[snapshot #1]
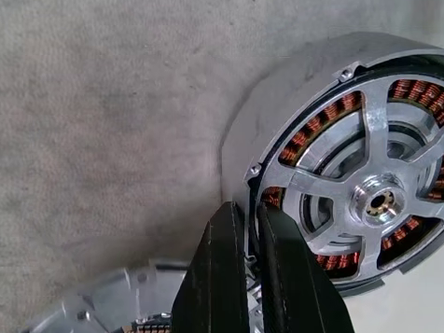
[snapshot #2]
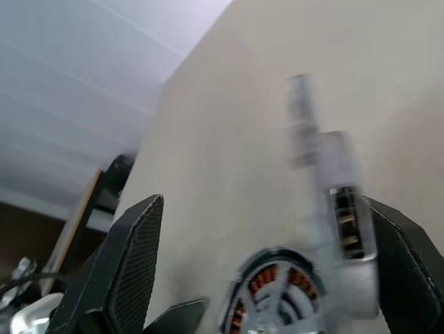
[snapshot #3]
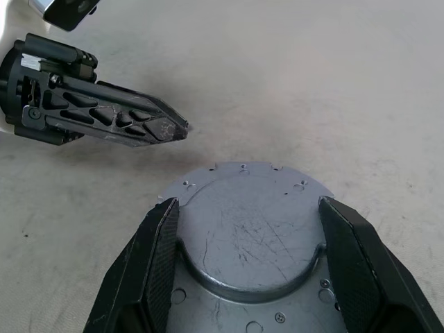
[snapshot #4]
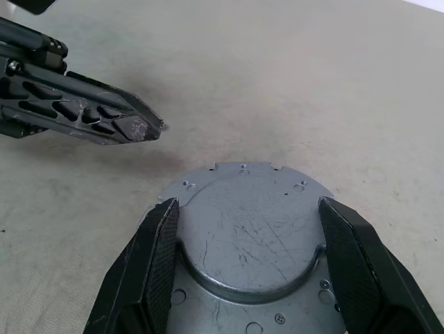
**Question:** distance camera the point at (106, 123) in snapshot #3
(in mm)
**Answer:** I'd say 150 mm.

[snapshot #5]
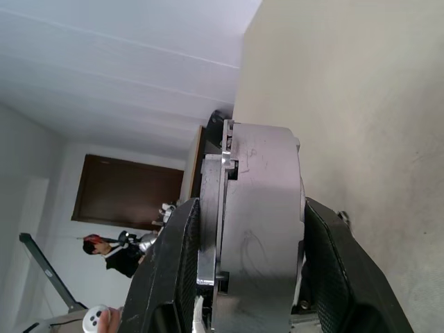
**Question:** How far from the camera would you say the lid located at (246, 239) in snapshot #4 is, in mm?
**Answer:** Approximately 97 mm.

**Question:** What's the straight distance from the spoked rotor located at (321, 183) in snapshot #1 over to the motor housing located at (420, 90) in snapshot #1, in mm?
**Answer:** 38 mm or so.

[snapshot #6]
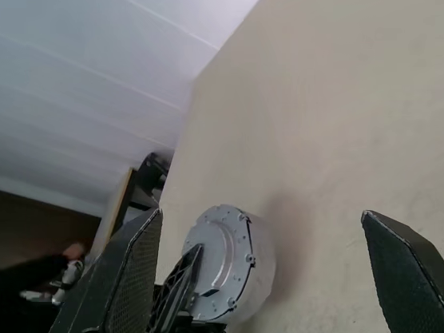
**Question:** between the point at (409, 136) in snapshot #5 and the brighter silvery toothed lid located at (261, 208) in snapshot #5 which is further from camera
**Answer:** Probably the point at (409, 136) in snapshot #5.

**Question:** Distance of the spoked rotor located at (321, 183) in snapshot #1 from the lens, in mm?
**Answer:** Maybe 104 mm.

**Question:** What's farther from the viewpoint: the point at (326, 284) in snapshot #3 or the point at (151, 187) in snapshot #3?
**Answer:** The point at (151, 187) in snapshot #3 is deeper.

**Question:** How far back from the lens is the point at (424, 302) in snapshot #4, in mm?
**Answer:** Approximately 60 mm.

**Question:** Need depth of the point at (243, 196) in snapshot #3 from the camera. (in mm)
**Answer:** I'd estimate 111 mm.

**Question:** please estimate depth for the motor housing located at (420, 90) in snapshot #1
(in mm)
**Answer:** Roughly 104 mm from the viewpoint.

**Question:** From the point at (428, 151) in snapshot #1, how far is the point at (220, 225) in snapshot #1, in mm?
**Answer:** Around 71 mm.

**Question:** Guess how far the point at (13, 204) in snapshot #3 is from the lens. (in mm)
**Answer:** Looks like 188 mm.

